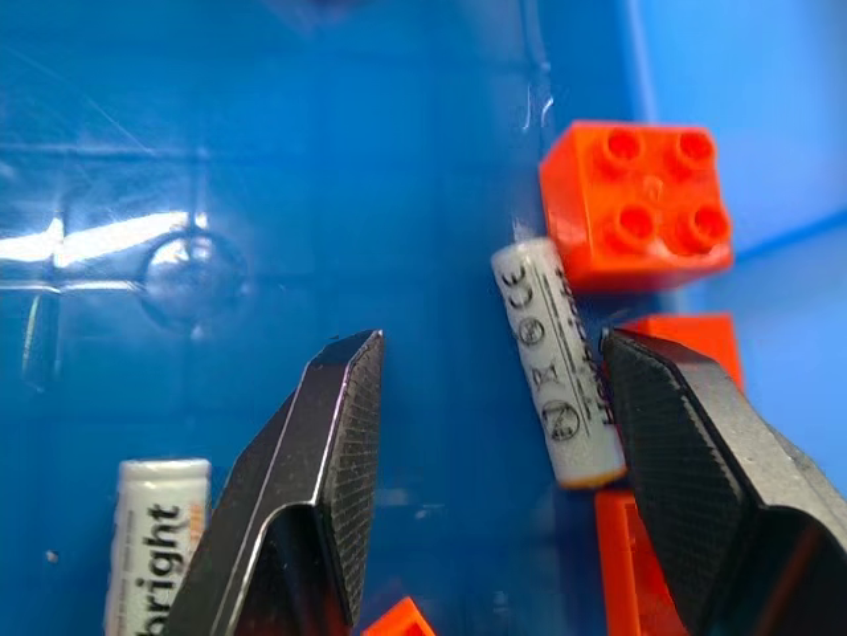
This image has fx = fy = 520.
Would you mind estimating how wide the square orange brick is in millimeters?

35

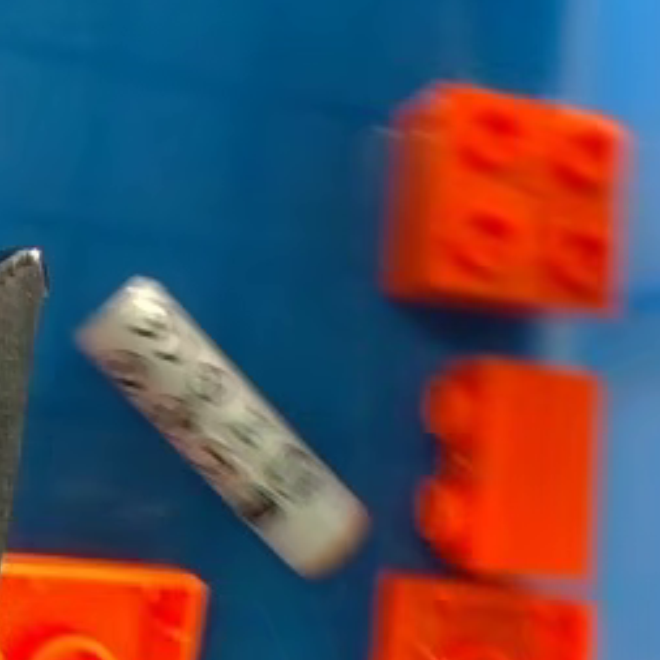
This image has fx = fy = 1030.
Would you mind estimating how wide the flat battery is in millimeters?

13

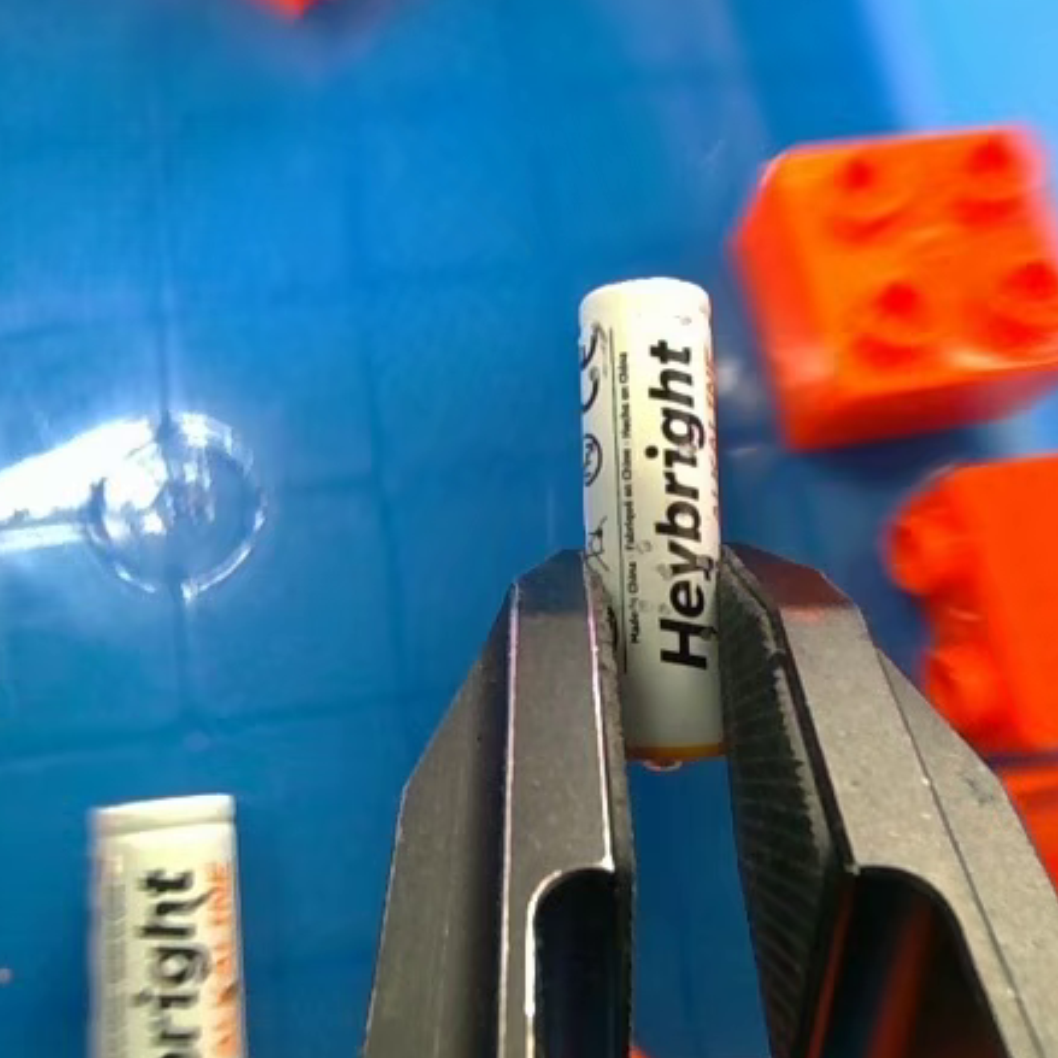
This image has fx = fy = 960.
Would you mind estimating how wide the silver battery is in millimeters?

13

